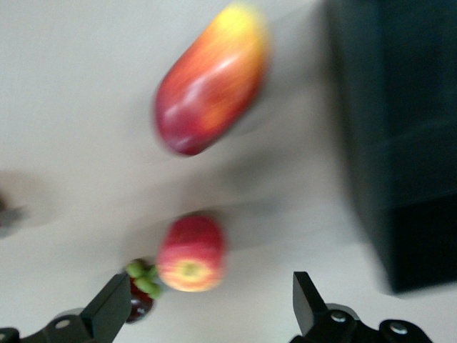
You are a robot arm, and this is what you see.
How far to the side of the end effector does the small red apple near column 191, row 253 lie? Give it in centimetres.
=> Roughly 2.7 cm left.
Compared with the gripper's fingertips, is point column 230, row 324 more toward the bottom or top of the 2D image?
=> Point column 230, row 324 is closer to the bottom edge than the gripper's fingertips.
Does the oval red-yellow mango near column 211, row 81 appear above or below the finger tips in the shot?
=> In the shot, the oval red-yellow mango near column 211, row 81 is above the finger tips.
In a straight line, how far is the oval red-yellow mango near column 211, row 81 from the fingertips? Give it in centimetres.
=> About 12.9 cm from the oval red-yellow mango near column 211, row 81.
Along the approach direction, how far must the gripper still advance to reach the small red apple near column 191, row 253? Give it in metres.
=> 0.091 m along the approach axis.
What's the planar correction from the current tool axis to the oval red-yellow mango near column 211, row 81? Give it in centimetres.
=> The sideways and vertical offset from the gripper's axis to the oval red-yellow mango near column 211, row 81 is 0.3 cm left and 12.3 cm up.
